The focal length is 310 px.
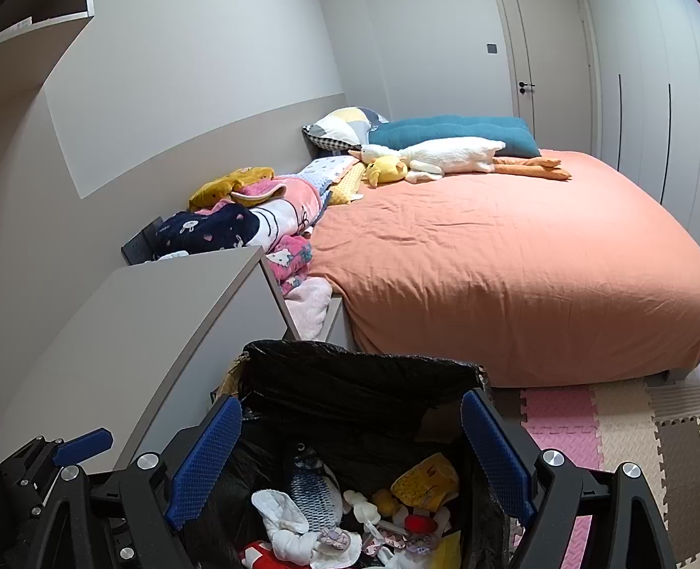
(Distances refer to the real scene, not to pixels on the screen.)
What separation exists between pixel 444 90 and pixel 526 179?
5.561 feet

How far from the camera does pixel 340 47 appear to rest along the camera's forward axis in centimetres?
228.2

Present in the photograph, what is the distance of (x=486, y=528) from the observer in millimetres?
196

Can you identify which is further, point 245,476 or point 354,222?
point 354,222

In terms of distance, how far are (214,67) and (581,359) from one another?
172.5 cm

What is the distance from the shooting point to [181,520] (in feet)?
0.183

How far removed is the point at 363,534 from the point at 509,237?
90.9cm

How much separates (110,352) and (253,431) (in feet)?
0.836

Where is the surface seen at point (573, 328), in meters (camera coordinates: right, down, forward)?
(0.644, 0.113, 0.720)

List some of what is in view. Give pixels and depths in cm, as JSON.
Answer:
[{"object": "black bag", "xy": [361, 371], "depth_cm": 36.0}, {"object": "orange bed", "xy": [513, 256], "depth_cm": 82.1}, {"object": "blue striped fish", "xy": [313, 493], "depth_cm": 36.6}, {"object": "small yellow duck", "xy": [386, 169], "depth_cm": 141.9}, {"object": "grey cabinet", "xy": [149, 322], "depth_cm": 39.5}, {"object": "yellow plush", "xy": [423, 481], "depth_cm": 38.0}]

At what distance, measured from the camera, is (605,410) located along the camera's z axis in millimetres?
739

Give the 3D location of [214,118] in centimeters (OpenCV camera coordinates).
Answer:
(-52.6, -66.0, 100.8)

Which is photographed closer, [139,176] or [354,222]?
[139,176]

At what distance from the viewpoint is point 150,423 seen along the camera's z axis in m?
0.259

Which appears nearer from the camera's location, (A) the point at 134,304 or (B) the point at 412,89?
(A) the point at 134,304

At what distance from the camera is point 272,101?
1.408 metres

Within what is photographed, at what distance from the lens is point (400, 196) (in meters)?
1.288

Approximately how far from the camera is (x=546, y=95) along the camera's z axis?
2063mm
